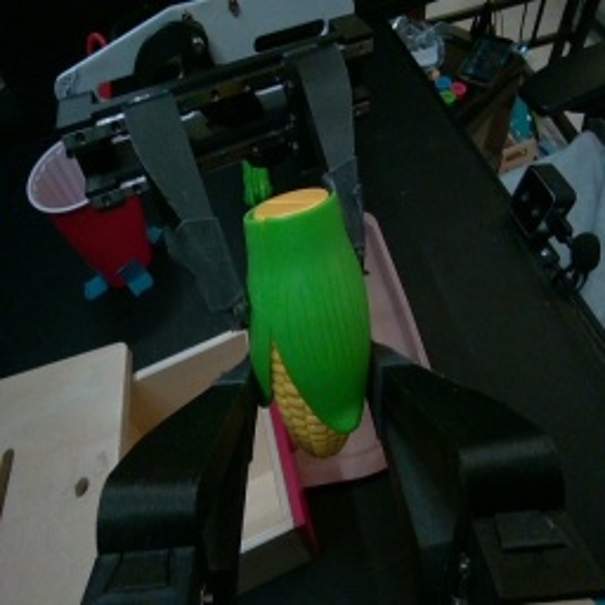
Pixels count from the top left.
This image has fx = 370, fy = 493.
- the spot at <119, 504> camera depth (inches): 2.7
- the spot at <133, 556> camera depth (inches): 2.7
- the spot at <124, 502> camera depth (inches): 2.8
- distance the spot at <133, 556> to the spot at <124, 502> (inches): 0.3
